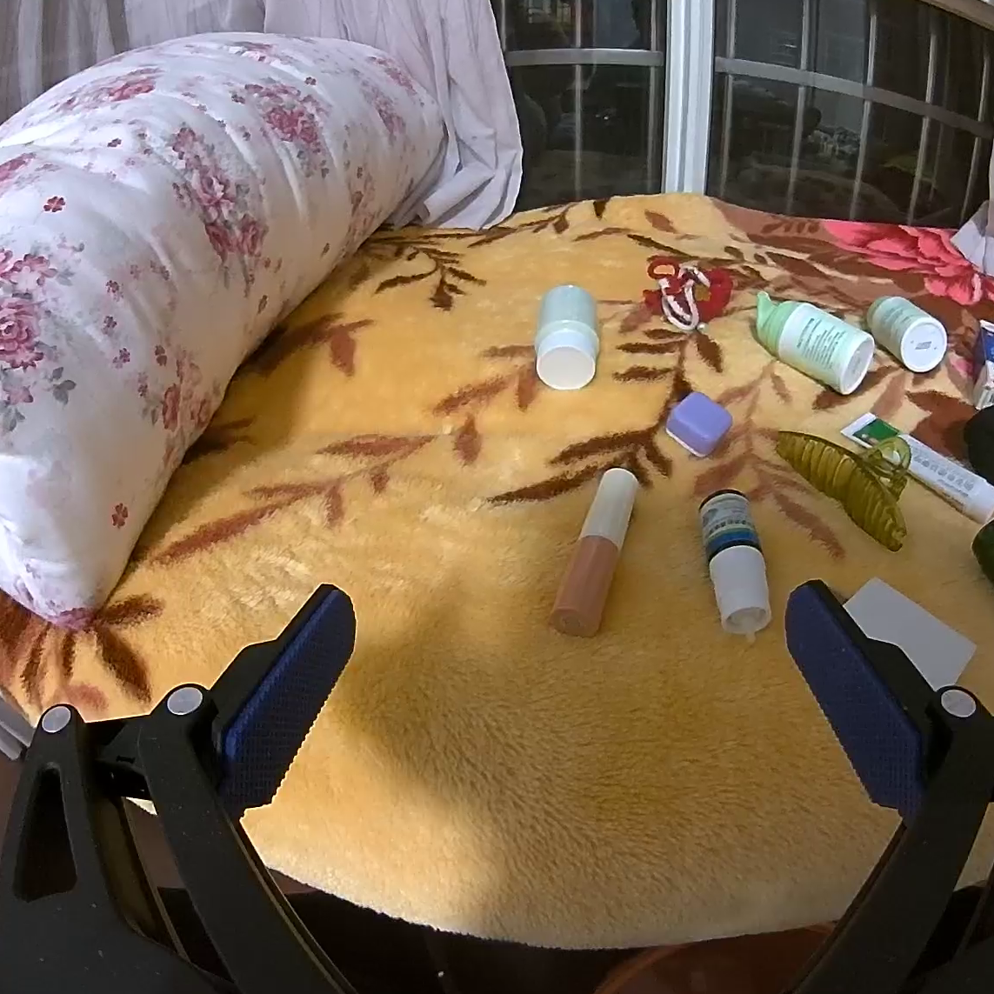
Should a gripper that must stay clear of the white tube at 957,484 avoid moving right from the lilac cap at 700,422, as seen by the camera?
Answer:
yes
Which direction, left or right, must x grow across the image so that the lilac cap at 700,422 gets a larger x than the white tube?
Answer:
left
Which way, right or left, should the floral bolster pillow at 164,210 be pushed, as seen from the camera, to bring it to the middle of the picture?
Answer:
right
